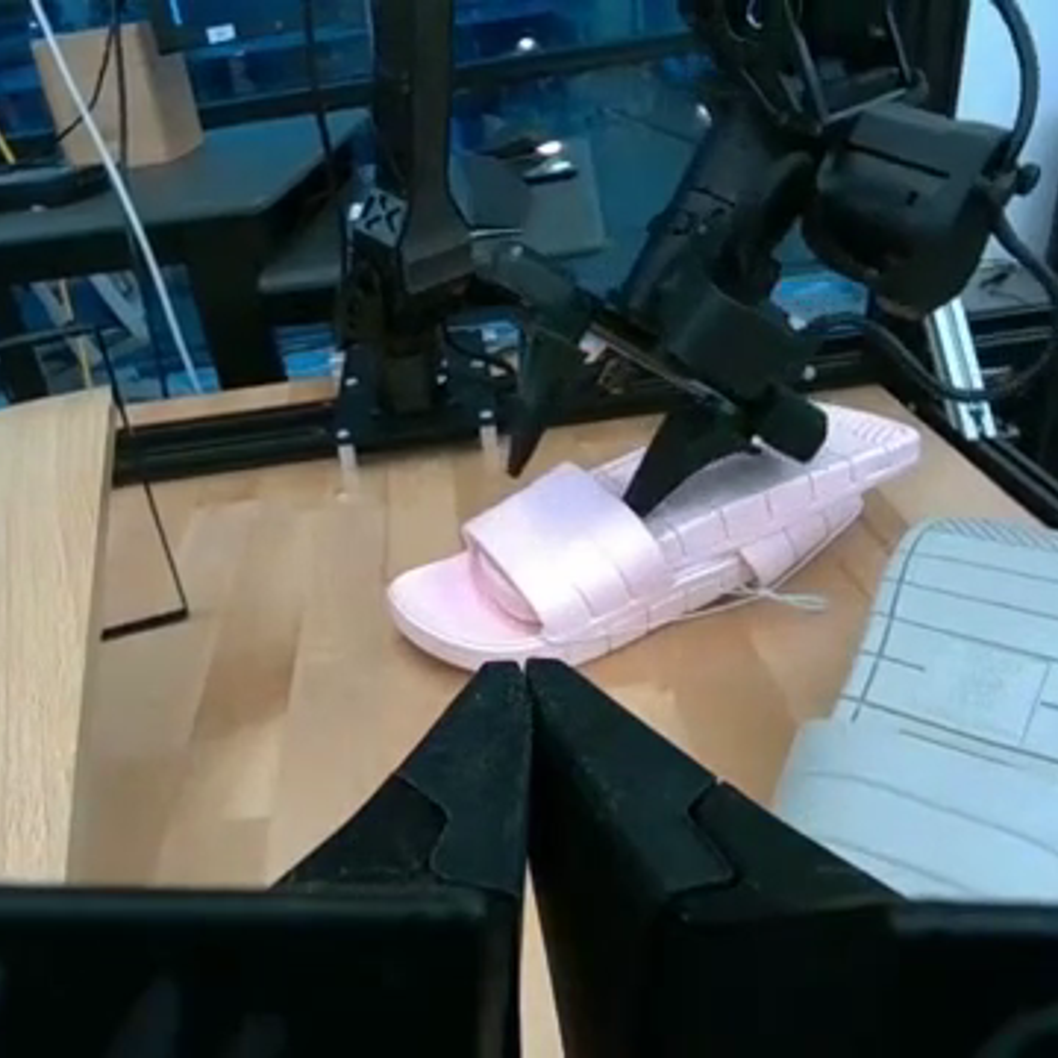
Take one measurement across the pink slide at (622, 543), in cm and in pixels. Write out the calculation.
True size ~ 30.0 cm
Endpoints: (405, 632), (909, 428)
Size in pixels = sqrt((909 - 405)**2 + (632 - 428)**2) = 544 px
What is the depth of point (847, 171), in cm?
41.0
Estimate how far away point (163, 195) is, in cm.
100.2
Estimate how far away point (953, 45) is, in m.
0.591
